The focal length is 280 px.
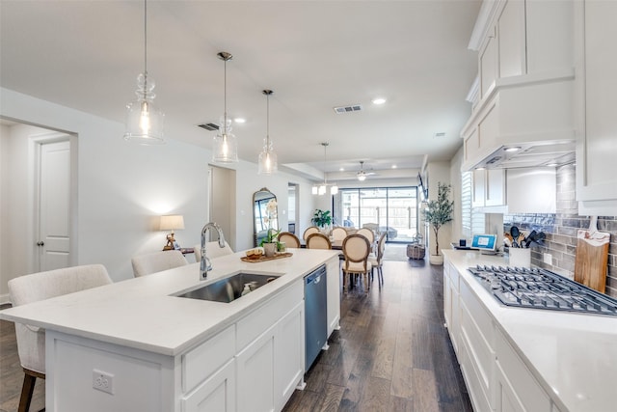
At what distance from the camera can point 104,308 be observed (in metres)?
1.41

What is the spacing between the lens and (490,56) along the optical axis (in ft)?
6.16

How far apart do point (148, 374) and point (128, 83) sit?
9.40 feet

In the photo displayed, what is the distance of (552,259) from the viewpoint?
84.8 inches

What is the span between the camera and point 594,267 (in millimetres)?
1616

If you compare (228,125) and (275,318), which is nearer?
(275,318)

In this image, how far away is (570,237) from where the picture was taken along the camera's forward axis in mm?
1917

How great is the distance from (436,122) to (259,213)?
4.98 meters

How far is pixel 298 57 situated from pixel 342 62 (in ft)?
1.29

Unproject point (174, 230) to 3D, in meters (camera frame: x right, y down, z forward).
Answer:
(-2.29, 0.41, 4.82)

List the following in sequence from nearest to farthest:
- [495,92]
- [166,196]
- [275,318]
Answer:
1. [495,92]
2. [275,318]
3. [166,196]

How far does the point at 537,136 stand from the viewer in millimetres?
1321

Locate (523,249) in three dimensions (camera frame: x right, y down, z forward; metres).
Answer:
(1.75, 0.35, 2.31)

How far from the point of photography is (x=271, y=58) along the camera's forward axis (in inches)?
94.8

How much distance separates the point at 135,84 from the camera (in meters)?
2.89

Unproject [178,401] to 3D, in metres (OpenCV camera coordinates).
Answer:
(-0.48, 0.72, 1.04)

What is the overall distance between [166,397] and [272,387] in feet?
2.79

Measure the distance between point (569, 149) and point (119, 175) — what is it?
4.86m

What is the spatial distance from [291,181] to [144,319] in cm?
882

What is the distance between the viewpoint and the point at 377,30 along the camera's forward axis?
2045mm

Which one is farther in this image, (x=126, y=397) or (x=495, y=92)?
(x=495, y=92)

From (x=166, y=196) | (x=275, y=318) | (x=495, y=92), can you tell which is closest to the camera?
(x=495, y=92)

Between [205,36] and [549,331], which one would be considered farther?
[205,36]
